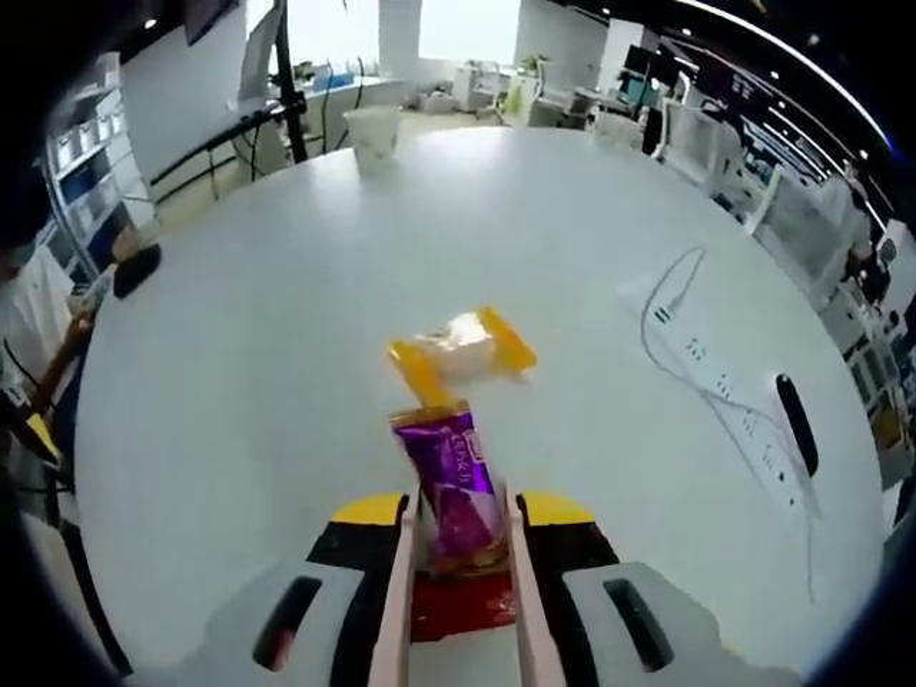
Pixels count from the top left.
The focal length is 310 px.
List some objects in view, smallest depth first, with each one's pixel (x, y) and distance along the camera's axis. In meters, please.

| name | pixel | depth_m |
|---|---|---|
| red snack package | [440, 610] | 0.100 |
| yellow snack package | [478, 344] | 0.163 |
| white paper cup | [372, 129] | 0.295 |
| white office chair | [610, 130] | 0.502 |

